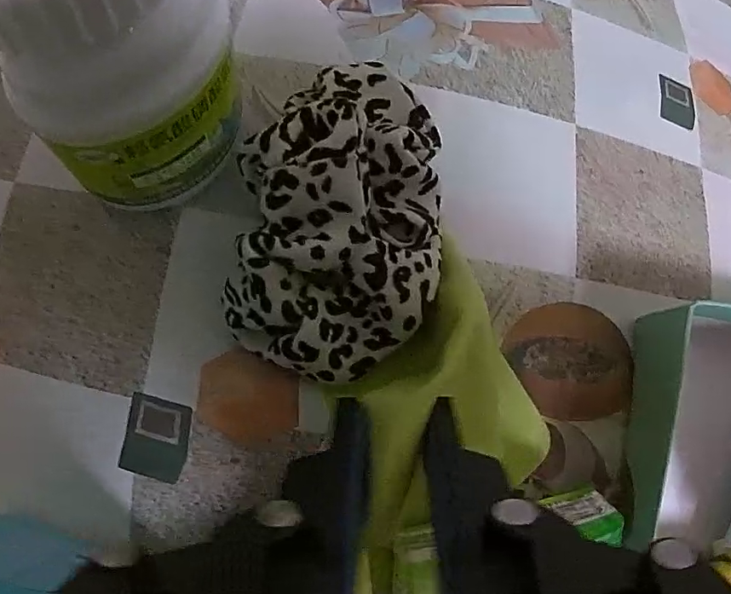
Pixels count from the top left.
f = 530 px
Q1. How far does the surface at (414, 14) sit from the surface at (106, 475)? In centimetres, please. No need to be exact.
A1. about 19 centimetres

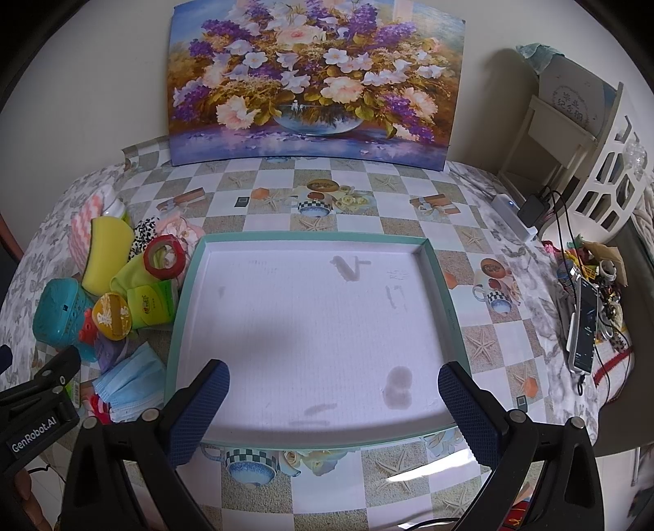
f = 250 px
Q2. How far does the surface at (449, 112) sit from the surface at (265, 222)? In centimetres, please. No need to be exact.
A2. about 43 centimetres

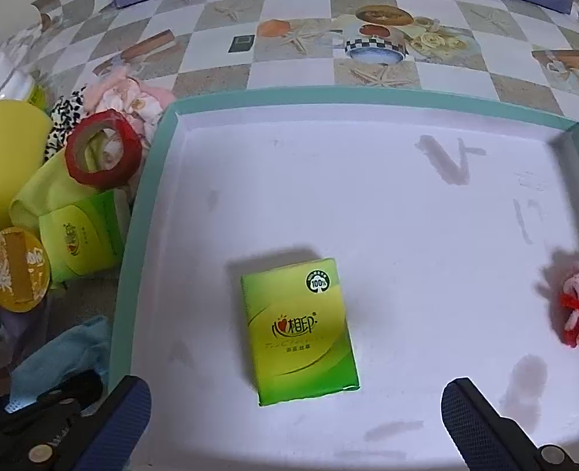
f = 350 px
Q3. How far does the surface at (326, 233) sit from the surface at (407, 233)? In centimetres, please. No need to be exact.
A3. about 5 centimetres

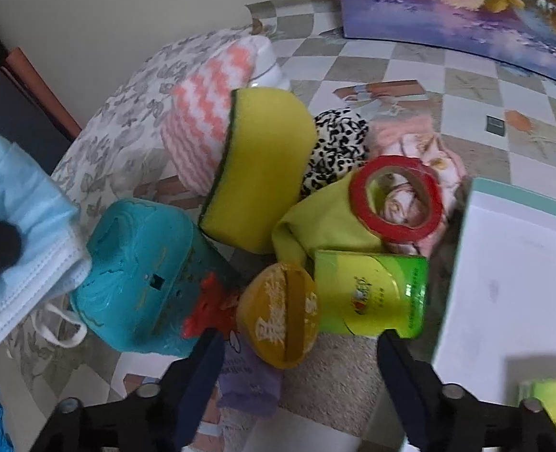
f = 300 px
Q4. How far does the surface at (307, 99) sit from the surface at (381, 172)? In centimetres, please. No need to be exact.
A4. about 16 centimetres

